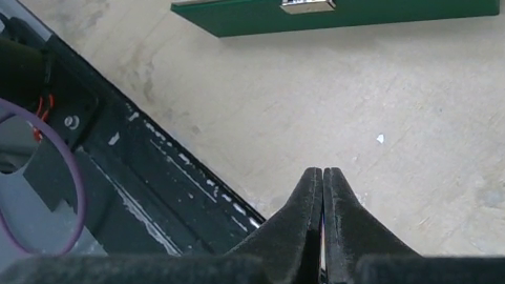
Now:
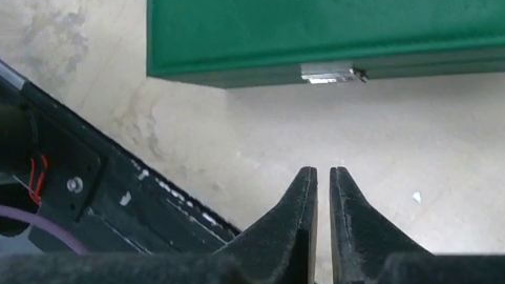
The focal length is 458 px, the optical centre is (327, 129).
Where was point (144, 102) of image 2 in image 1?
[147, 51]
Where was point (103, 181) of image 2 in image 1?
[98, 121]
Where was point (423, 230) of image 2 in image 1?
[383, 173]
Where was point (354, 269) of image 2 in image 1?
on the gripper
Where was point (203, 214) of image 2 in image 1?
[179, 153]
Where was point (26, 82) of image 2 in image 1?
[53, 35]
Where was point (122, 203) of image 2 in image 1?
[110, 143]
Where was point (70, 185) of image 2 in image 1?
[68, 122]
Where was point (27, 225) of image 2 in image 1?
[25, 162]
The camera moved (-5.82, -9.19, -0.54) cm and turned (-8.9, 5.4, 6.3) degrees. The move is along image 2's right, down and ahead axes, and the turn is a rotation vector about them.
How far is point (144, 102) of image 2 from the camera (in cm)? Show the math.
Match in image 1: (147, 51)
Lens distortion: small
Corrected for the turn = (147, 51) rotated by (8.9, -5.4, -6.3) degrees = (75, -5)
Disparity in y = -5 - 102 = -107 px
Pixels from centre = -5 - 129 = -134 px
Depth = (focal length * move down - pixels from centre * move ahead) / disparity = (458 * (-9.19) - (-134) * (-0.54)) / (-107) = (-4209.02 - 72.36) / (-107) = -4281.38 / (-107) = 40.0 cm
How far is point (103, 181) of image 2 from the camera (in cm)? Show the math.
Match in image 1: (98, 121)
Lens distortion: small
Corrected for the turn = (98, 121) rotated by (8.9, -5.4, -6.3) degrees = (35, 76)
Disparity in y = 76 - 181 = -105 px
Pixels from centre = 76 - 129 = -53 px
Depth = (focal length * move down - pixels from centre * move ahead) / disparity = (458 * (-9.19) - (-53) * (-0.54)) / (-105) = (-4209.02 - 28.62) / (-105) = -4237.64 / (-105) = 40.4 cm
